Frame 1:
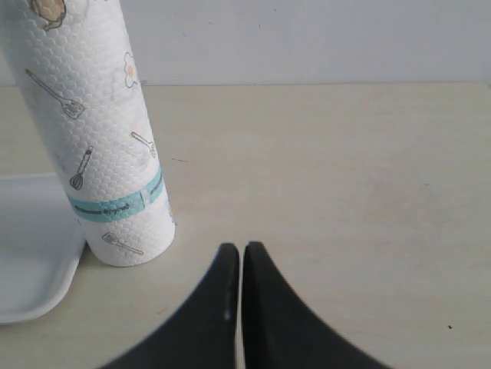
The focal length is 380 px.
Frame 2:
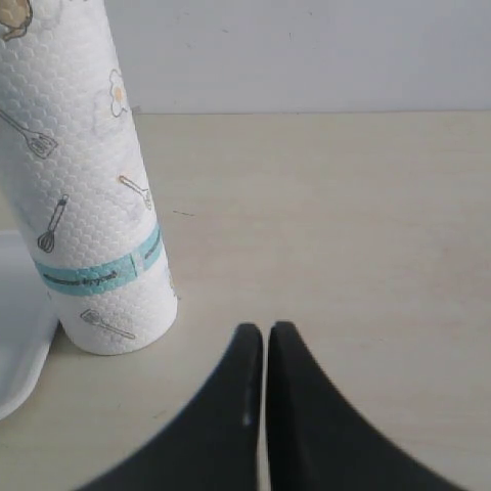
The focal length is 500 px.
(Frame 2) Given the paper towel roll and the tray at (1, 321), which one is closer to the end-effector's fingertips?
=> the paper towel roll
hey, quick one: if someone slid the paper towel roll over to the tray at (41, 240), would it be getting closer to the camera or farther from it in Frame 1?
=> farther
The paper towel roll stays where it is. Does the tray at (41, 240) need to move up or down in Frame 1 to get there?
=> up
